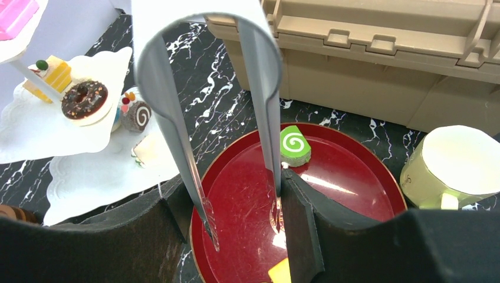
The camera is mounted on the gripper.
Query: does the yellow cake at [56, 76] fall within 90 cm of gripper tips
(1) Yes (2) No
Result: (1)
